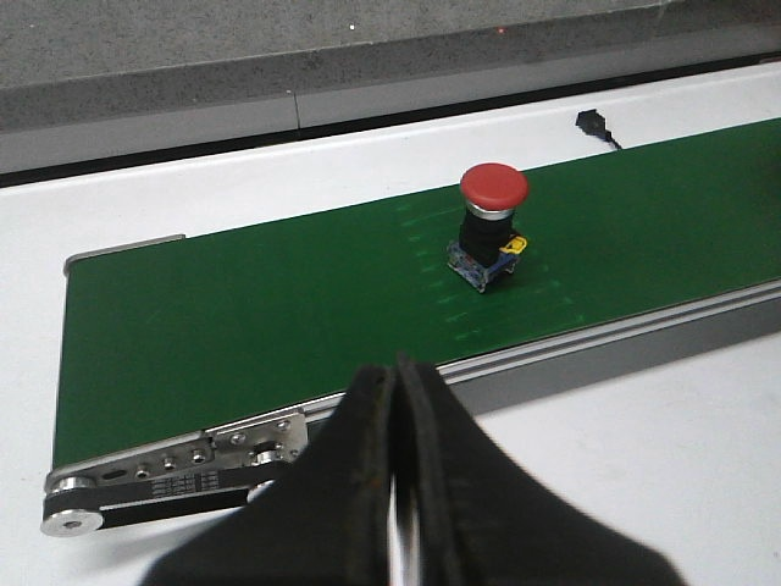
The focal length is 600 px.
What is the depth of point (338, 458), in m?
0.081
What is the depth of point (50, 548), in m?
0.342
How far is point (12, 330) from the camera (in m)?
0.445
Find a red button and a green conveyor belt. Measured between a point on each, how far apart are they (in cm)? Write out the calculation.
Red button: at (494, 186), depth ≈ 31.7 cm
Green conveyor belt: at (199, 332), depth ≈ 36.0 cm
Gap in the image plane ≈ 18.9 cm
Depth gap = 36.0 − 31.7 = 4.3 cm
Distance = √(gap in the image plane² + depth gap²) = √(18.9² + 4.3²) = 19.4 cm
